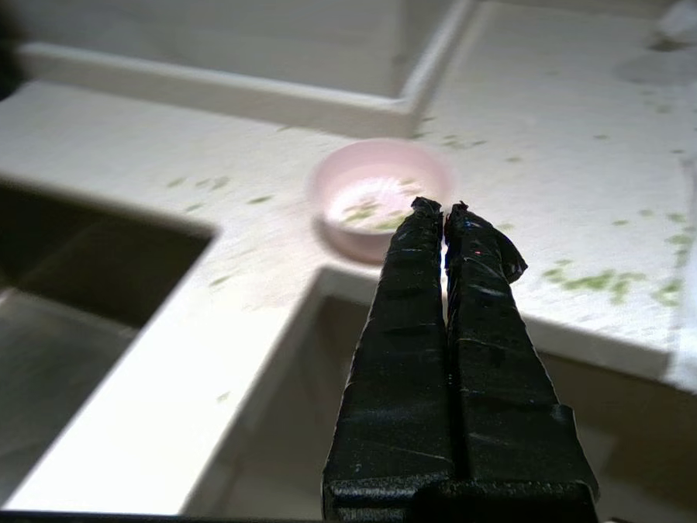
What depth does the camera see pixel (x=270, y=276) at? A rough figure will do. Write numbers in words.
Forty-two centimetres.
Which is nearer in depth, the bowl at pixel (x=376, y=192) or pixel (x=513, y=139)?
The bowl at pixel (x=376, y=192).
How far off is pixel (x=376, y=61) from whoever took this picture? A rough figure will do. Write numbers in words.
Forty-nine centimetres.
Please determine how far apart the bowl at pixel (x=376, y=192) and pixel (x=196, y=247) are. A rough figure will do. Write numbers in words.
Eighteen centimetres.
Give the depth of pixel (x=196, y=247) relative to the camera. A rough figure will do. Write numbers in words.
Fifty centimetres.
